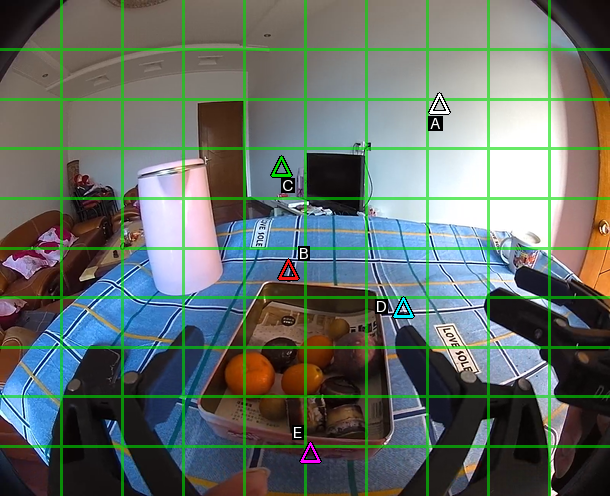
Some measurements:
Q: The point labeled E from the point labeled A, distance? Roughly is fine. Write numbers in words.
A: Sixty-five inches.
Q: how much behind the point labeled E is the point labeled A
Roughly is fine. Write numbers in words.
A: Thirty-four inches.
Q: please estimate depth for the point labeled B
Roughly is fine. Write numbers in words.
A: Seventeen inches.
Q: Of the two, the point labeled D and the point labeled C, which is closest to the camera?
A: The point labeled D.
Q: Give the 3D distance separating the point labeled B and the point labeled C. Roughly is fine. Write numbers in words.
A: One hundred seventeen inches.
